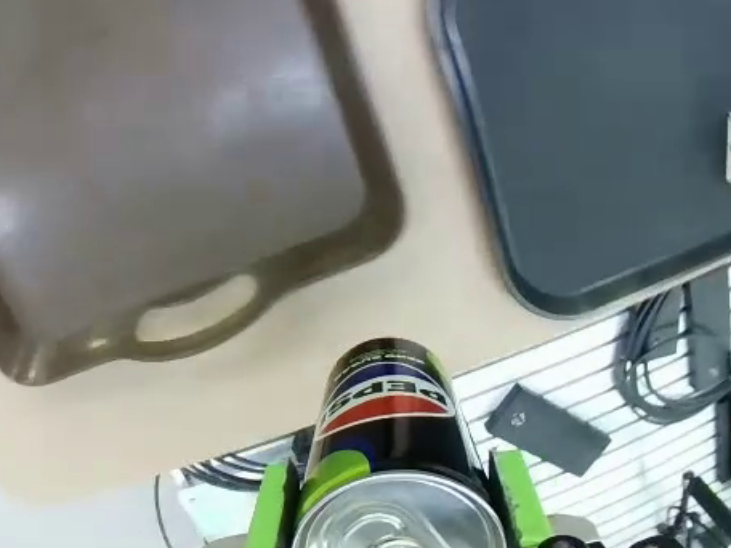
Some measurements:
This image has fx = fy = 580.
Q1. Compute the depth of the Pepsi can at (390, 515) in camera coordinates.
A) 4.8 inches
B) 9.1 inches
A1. A

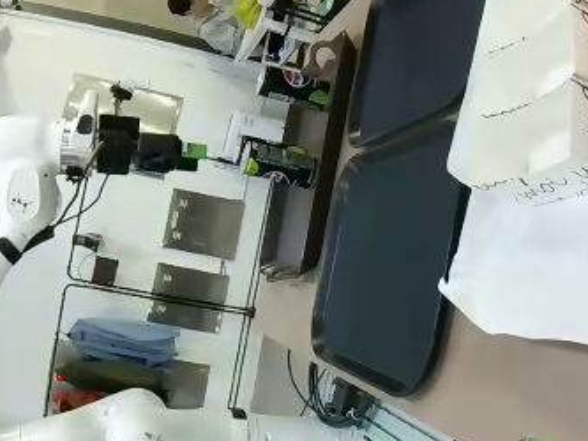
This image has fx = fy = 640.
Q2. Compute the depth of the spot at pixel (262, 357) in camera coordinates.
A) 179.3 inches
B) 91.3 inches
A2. A

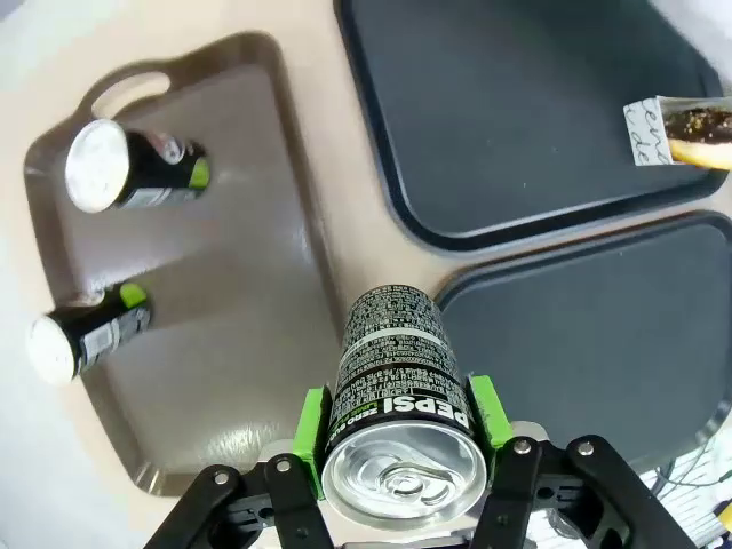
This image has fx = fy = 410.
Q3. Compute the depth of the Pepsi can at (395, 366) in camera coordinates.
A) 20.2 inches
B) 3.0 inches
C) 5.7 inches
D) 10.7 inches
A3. C

